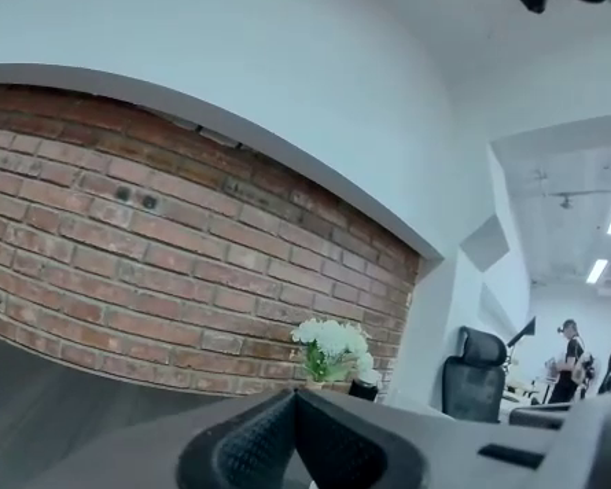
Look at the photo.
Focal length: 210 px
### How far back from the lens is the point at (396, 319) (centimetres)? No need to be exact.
83

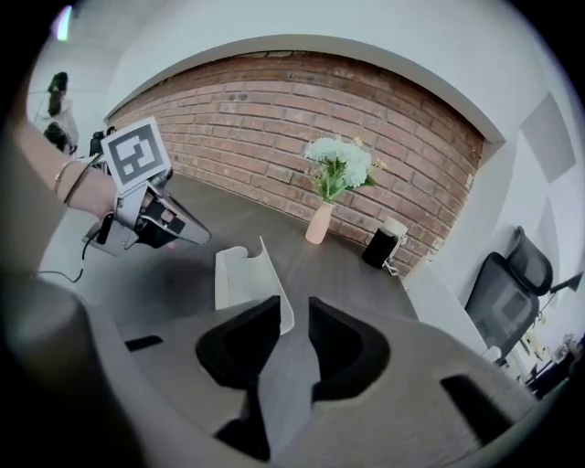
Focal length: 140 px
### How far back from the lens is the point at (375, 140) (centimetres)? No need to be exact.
39

